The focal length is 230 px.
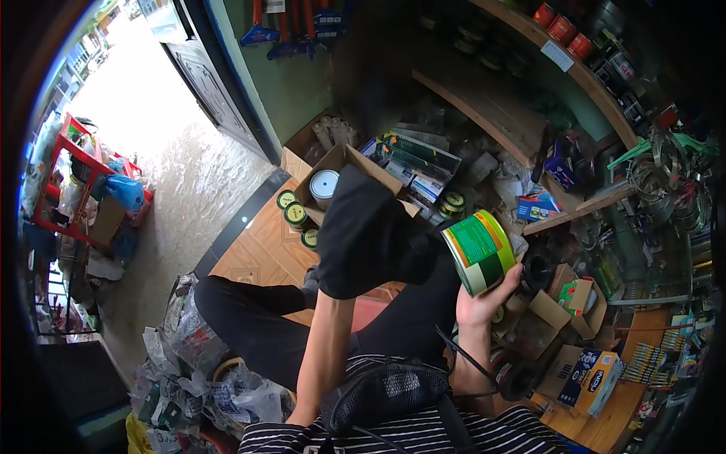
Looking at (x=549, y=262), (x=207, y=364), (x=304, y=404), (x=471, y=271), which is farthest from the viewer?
(x=549, y=262)

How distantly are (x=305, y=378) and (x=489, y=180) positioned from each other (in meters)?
1.001

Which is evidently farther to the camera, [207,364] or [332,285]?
[207,364]

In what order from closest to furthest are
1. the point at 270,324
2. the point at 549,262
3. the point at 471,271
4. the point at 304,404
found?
the point at 471,271 < the point at 304,404 < the point at 270,324 < the point at 549,262

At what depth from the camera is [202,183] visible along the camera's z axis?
107.8 cm

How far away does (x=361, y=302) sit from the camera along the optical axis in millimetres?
658

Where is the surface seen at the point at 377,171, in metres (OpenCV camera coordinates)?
(0.008, -0.211, 0.785)

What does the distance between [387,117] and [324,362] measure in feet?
2.560

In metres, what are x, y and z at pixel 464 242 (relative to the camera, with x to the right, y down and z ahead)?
(0.107, 0.011, 0.265)

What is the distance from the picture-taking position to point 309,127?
3.069 ft

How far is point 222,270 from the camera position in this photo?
0.960 m

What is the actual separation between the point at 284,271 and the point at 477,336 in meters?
0.905

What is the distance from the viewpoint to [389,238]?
306mm

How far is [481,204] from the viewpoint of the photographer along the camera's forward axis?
0.895 m

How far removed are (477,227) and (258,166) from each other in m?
1.208

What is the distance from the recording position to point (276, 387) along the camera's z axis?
29.37 inches

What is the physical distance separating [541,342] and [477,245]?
96.9cm

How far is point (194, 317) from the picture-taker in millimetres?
685

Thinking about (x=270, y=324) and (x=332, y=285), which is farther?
(x=270, y=324)

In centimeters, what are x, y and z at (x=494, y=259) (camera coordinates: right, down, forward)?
(14.2, 3.2, 25.2)

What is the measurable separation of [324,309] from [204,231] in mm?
1109

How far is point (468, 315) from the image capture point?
0.316m
